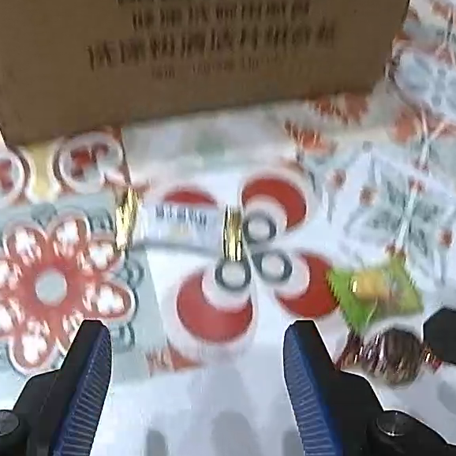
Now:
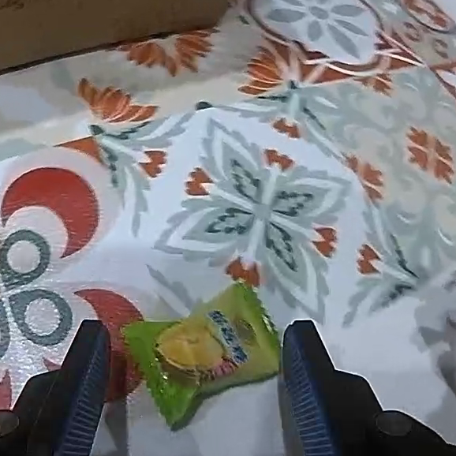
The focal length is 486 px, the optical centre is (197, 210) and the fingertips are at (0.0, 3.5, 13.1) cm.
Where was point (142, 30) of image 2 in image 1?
[324, 89]
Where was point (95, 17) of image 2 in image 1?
[297, 79]
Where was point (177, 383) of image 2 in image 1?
[361, 307]
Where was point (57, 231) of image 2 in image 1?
[280, 215]
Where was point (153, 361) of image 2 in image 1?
[347, 292]
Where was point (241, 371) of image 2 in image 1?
[399, 306]
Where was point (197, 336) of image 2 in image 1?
[374, 279]
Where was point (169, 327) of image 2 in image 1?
[357, 273]
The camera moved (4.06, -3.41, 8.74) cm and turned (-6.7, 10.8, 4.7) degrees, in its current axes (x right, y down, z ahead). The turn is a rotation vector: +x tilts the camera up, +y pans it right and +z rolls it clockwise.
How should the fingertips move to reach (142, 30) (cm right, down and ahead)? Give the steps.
Match in image 1: (324, 89)
Lens distortion: too large to triangulate
Estimated depth: about 19.9 cm
Right of the camera: about -2.4 cm
Down from the camera: about -7.8 cm
Offset = (right, down, depth) - fingertips = (-2.4, -7.8, 19.9) - (0.0, 3.5, 13.1) = (-2.4, -11.3, 6.8) cm
Between the fingers? no
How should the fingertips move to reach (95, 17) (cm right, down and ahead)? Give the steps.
Match in image 1: (297, 79)
Lens distortion: too large to triangulate
Estimated depth: about 17.9 cm
Right of the camera: about -4.0 cm
Down from the camera: about -7.6 cm
Offset = (right, down, depth) - fingertips = (-4.0, -7.6, 17.9) - (0.0, 3.5, 13.1) = (-4.0, -11.1, 4.8) cm
Between the fingers? no
